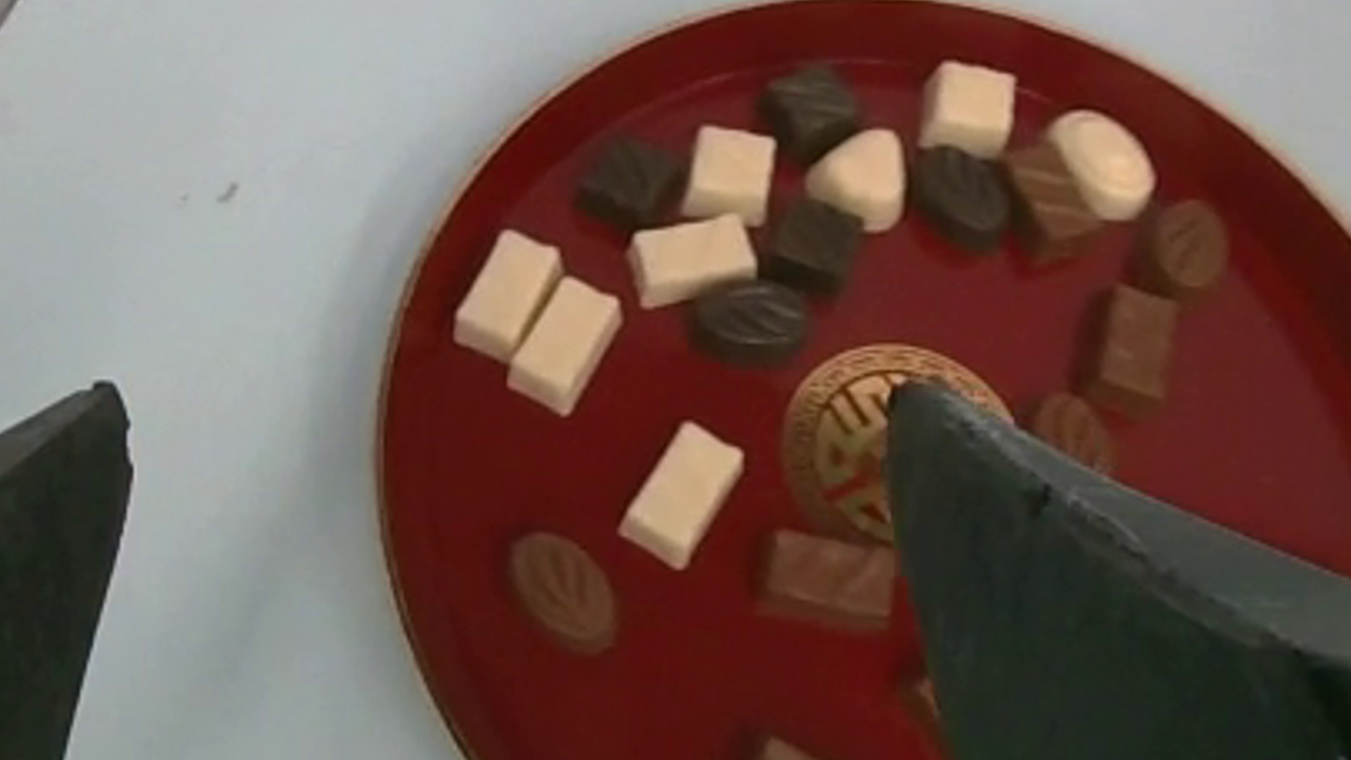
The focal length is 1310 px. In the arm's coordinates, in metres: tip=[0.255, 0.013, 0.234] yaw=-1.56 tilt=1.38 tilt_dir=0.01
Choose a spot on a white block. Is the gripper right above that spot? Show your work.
White block: at (688, 488)
Spot straight below the gripper: (519, 736)
Gap right in the image ≈ 0.047 m
Gap up in the image ≈ 0.062 m
Image right, in the arm's axes = (cos(yaw), sin(yaw)) = (cos(-1.56), sin(-1.56)) = (0.011, -1.000)
Image up, in the arm's axes = (-sin(yaw), cos(yaw)) = (1.000, 0.011)
Move = gap right · image right + gap up · image up = 0.047 · (0.011, -1.000) + 0.062 · (1.000, 0.011) = (0.063, -0.046) m
New position = tip + move = (0.255, 0.013) + (0.063, -0.046) = (0.318, -0.033) m
Length of the move = √(0.063² + (-0.046)²) = 0.078 m
Lined up (within 0.02 m)? 0.078 ≥ 0.02, so no
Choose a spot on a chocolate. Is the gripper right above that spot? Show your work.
Chocolate: at (828, 581)
Spot straight below the gripper: (519, 736)
Gap right in the image ≈ 0.082 m
Gap up in the image ≈ 0.036 m
Image right, in the arm's axes = (cos(yaw), sin(yaw)) = (cos(-1.56), sin(-1.56)) = (0.011, -1.000)
Image up, in the arm's axes = (-sin(yaw), cos(yaw)) = (1.000, 0.011)
Move = gap right · image right + gap up · image up = 0.082 · (0.011, -1.000) + 0.036 · (1.000, 0.011) = (0.037, -0.082) m
New position = tip + move = (0.255, 0.013) + (0.037, -0.082) = (0.292, -0.069) m
Length of the move = √(0.037² + (-0.082)²) = 0.090 m
Lined up (within 0.02 m)? 0.090 ≥ 0.02, so no
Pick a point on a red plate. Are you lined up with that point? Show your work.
Red plate: at (1312, 438)
Spot straight below the gripper: (519, 736)
Gap right in the image ≈ 0.233 m
Gap up in the image ≈ 0.079 m
Image right, in the arm's axes = (cos(yaw), sin(yaw)) = (cos(-1.56), sin(-1.56)) = (0.011, -1.000)
Image up, in the arm's axes = (-sin(yaw), cos(yaw)) = (1.000, 0.011)
Move = gap right · image right + gap up · image up = 0.233 · (0.011, -1.000) + 0.079 · (1.000, 0.011) = (0.082, -0.232) m
New position = tip + move = (0.255, 0.013) + (0.082, -0.232) = (0.337, -0.219) m
Length of the move = √(0.082² + (-0.232)²) = 0.246 m
Lined up (within 0.02 m)? 0.246 ≥ 0.02, so no
